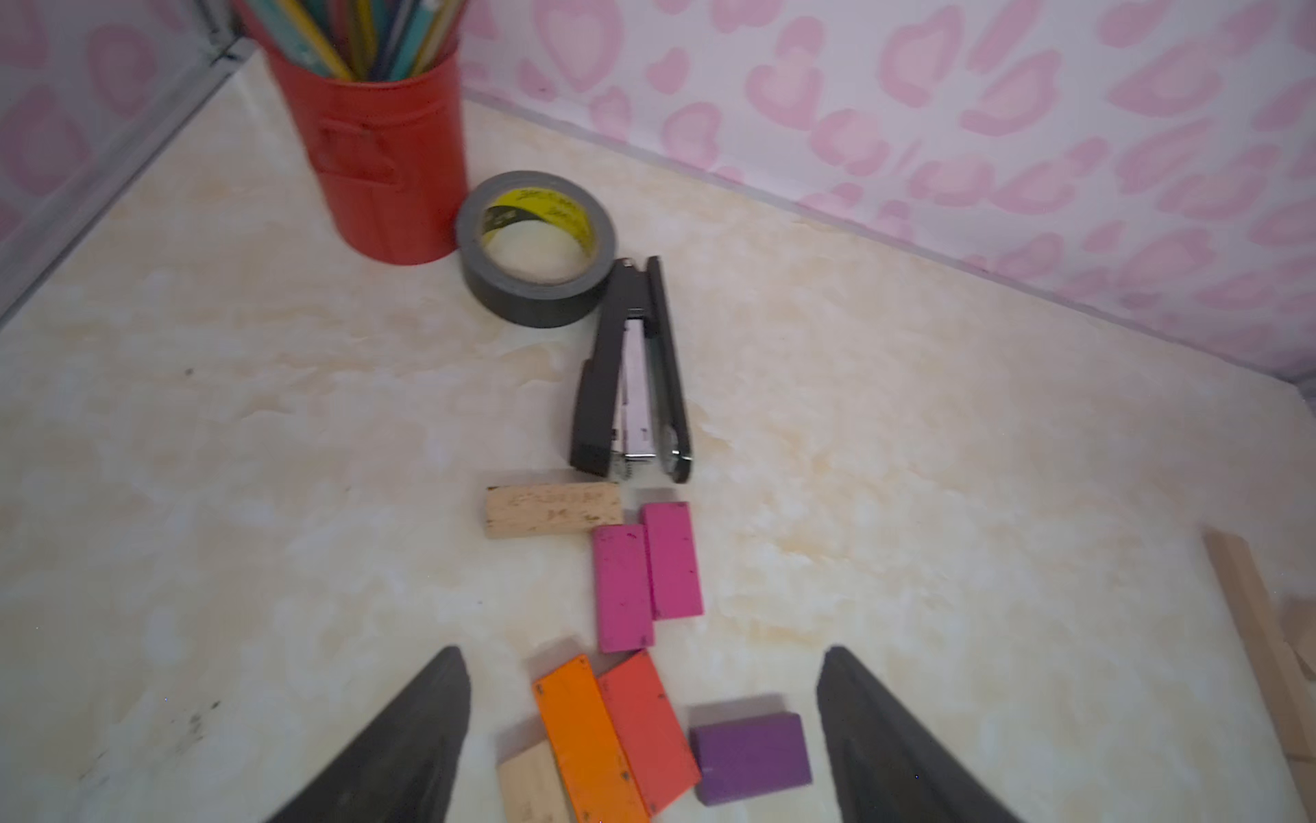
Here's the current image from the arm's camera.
<question>Down or up in the picture: which way must the tape roll go to end up at the black stapler?</question>
<answer>down</answer>
<question>To land on the pink block @ x=669, y=535, should the tape roll move up or down on screen?</question>
<answer>down</answer>
<question>Is the tape roll under 4.6 cm wide?</question>
<answer>no</answer>
